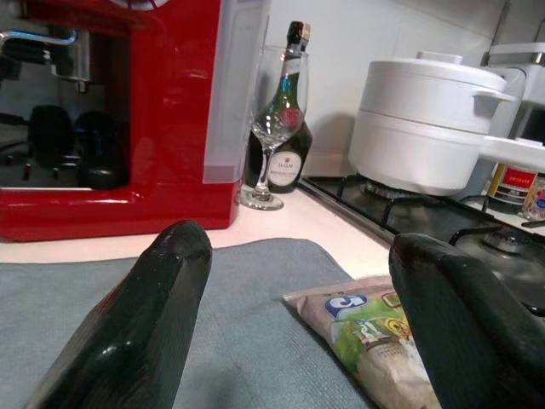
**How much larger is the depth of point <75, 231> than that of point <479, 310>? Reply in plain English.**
by 23.8 centimeters

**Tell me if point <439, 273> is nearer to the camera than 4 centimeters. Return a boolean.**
False

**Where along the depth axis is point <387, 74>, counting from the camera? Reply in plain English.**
The camera is 47.2 centimeters from point <387, 74>.

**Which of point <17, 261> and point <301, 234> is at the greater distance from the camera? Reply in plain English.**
Probably point <301, 234>.

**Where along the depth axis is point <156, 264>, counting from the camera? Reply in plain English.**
Point <156, 264> sits about 7.2 centimeters away.

